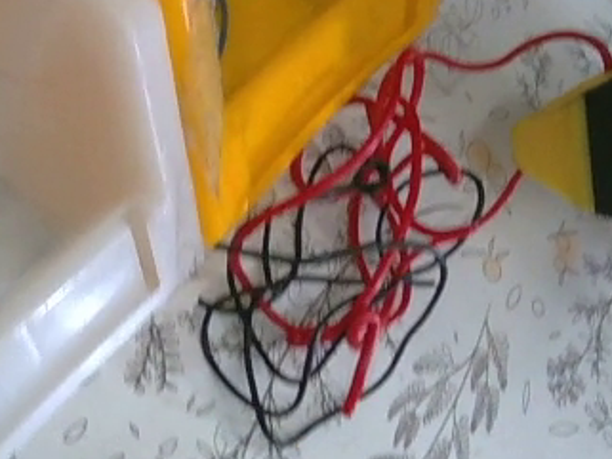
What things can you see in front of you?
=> A white bin, a yellow container, red and black cords, a yellow-and-black object, and a patterned surface
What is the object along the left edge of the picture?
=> A white plastic bin
Distance of the surface at [149, 202] from the lens? Reply in plain English.
=> Relative to the camera, the surface at [149, 202] sits at a depth of 14.5 centimetres.
depth check: the surface at [326, 442] vs the white bin seen at [42, 94], which is farther
Reply in plain English.
=> Comparing how far the surface at [326, 442] and the white bin seen at [42, 94] are from the camera, the farther is the surface at [326, 442].
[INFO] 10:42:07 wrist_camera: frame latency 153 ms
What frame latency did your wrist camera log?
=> 153 ms
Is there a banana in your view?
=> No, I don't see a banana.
